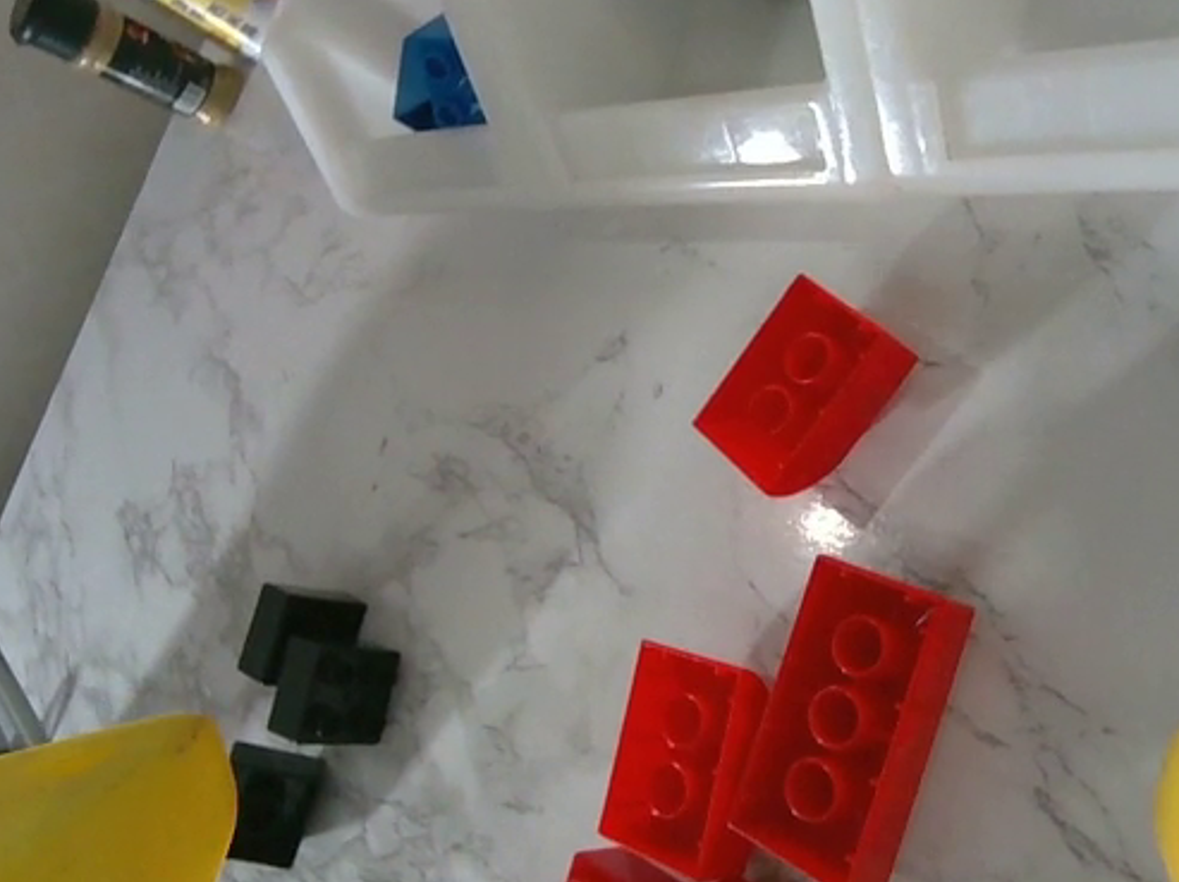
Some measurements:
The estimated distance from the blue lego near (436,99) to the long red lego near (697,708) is 238 mm.
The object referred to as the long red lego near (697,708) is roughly 47 mm long.
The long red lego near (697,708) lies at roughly 221 mm from the camera.
